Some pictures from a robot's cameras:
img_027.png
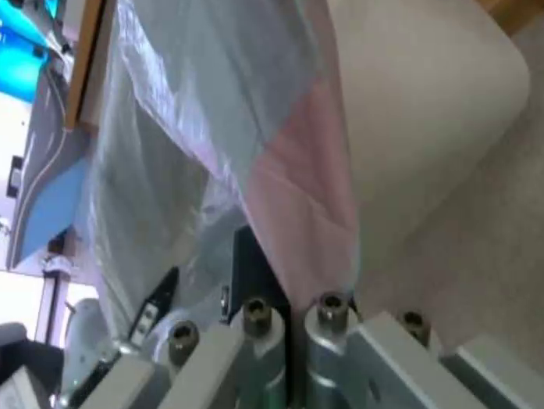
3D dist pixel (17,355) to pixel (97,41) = 203.9 cm
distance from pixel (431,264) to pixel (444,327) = 6.0 cm
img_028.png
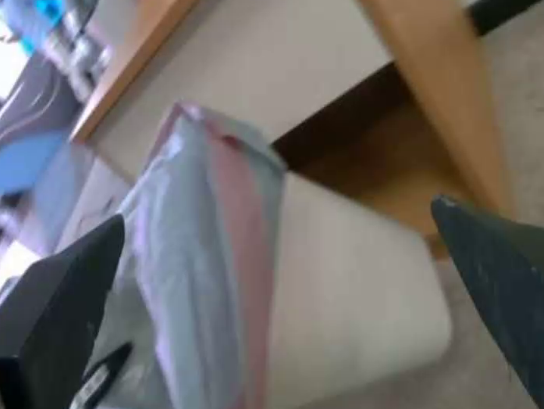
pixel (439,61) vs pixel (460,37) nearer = Pixel (439,61)
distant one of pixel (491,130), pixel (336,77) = Pixel (491,130)
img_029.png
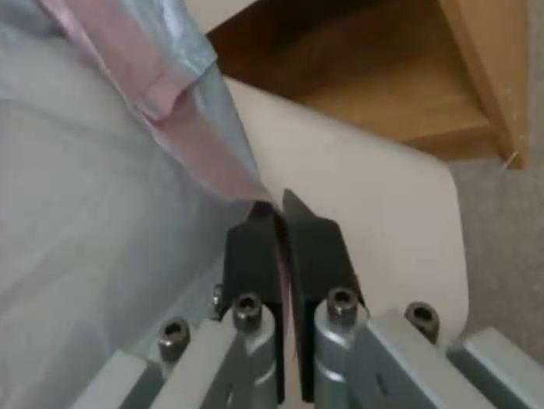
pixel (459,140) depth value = 43.7 cm
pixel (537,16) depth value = 47.5 cm
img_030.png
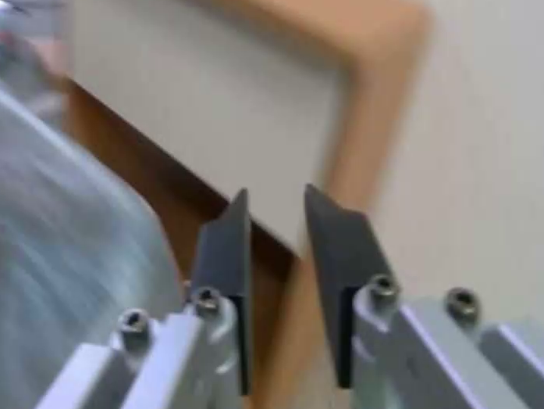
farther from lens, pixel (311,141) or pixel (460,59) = Pixel (460,59)
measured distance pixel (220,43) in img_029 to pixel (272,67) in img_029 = 10.7 cm
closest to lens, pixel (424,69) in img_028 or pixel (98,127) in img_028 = Pixel (424,69) in img_028
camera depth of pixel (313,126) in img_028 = 78.6 cm
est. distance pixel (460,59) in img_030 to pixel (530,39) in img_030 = 8.3 cm
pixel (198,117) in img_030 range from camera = 41.1 cm
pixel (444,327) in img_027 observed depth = 47.8 cm
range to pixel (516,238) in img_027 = 42.5 cm
